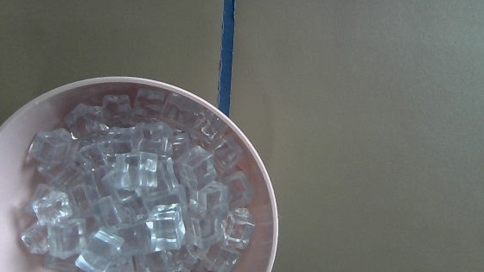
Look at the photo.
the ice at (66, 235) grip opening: 0.026 m
